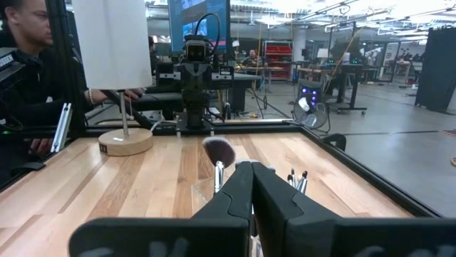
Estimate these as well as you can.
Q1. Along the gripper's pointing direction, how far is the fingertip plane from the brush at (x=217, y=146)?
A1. approximately 21.6 centimeters

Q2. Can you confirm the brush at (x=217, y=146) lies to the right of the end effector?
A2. no

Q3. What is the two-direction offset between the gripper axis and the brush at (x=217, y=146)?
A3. left 2.8 centimeters, then down 8.8 centimeters

